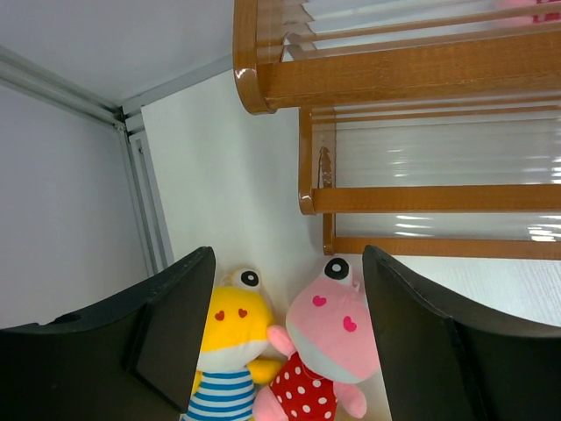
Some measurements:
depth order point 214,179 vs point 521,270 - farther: Point 214,179.
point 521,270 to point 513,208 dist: 0.17 m.
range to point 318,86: 0.15 m.
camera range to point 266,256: 0.45 m.
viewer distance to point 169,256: 0.50 m.
